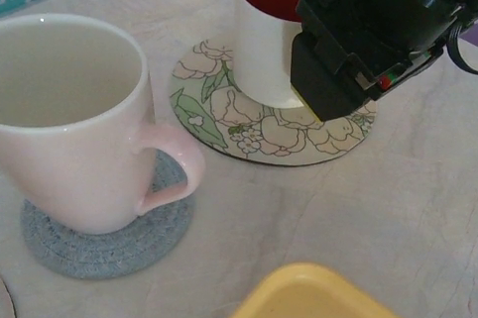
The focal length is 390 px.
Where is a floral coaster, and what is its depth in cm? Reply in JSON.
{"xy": [221, 113], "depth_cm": 31.7}
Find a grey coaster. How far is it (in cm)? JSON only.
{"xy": [102, 247], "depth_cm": 23.6}
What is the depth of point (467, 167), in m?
0.325
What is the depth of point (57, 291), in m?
0.223
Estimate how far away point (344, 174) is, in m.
0.301
